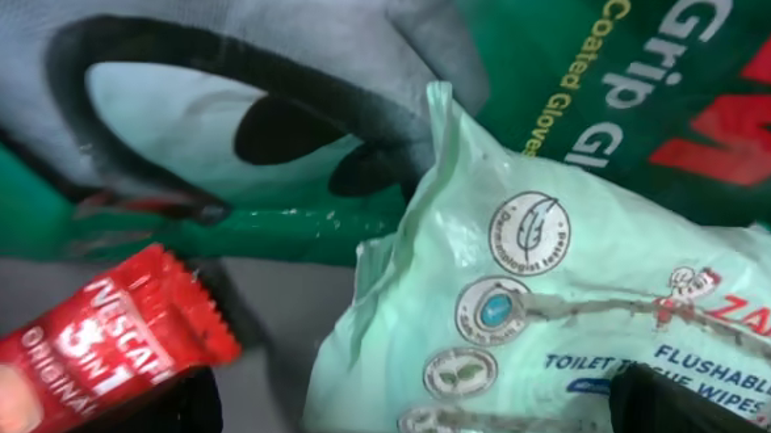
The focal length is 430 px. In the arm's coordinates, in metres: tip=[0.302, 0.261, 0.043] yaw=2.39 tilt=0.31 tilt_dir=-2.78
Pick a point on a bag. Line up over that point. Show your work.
Bag: pixel (541, 282)
Where the gripper would land: (417, 388)
Gap right in the picture ≈ 0.020 m
Gap up in the picture ≈ 0.028 m
Picture right, in the arm's axes = (cos(yaw), sin(yaw)) = (cos(2.39), sin(2.39)) = (-0.731, 0.683)
Picture up, in the arm's axes = (-sin(yaw), cos(yaw)) = (-0.683, -0.731)
Move = gap right · picture right + gap up · picture up = 0.020 · (-0.731, 0.683) + 0.028 · (-0.683, -0.731) = (-0.034, -0.007) m
New position = tip + move = (0.302, 0.261) + (-0.034, -0.007) = (0.268, 0.254) m
Distance to move = √((-0.034)² + (-0.007)²) = 0.035 m
Lined up before moving (within 0.02 m)? 0.035 ≥ 0.02, so no
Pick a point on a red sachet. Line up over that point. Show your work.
Red sachet: pixel (135, 329)
Where the gripper would land: (417, 388)
Gap right in the picture ≈ -0.063 m
Gap up in the picture ≈ 0.012 m
Picture right, in the arm's axes = (cos(yaw), sin(yaw)) = (cos(2.39), sin(2.39)) = (-0.731, 0.683)
Picture up, in the arm's axes = (-sin(yaw), cos(yaw)) = (-0.683, -0.731)
Move = gap right · picture right + gap up · picture up = -0.063 · (-0.731, 0.683) + 0.012 · (-0.683, -0.731) = (0.038, -0.052) m
New position = tip + move = (0.302, 0.261) + (0.038, -0.052) = (0.340, 0.209) m
Distance to move = √(0.038² + (-0.052)²) = 0.064 m
Lined up before moving (within 0.02 m)? 0.064 ≥ 0.02, so no
